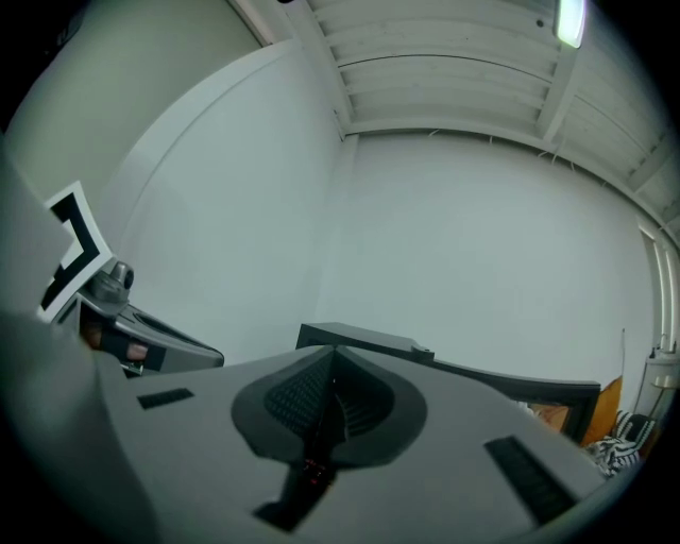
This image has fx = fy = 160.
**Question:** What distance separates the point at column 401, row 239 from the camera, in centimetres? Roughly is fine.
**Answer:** The point at column 401, row 239 appears at a camera distance of 94 cm.

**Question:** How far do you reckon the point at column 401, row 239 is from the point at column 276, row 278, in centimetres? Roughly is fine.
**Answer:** Taking depth into account, the point at column 401, row 239 and the point at column 276, row 278 are 75 cm apart.

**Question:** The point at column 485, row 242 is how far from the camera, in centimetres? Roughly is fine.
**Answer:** Relative to the camera, the point at column 485, row 242 sits at a depth of 77 cm.

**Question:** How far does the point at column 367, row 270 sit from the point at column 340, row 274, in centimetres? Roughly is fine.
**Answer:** The distance from the point at column 340, row 274 to the point at column 367, row 270 is 16 cm.

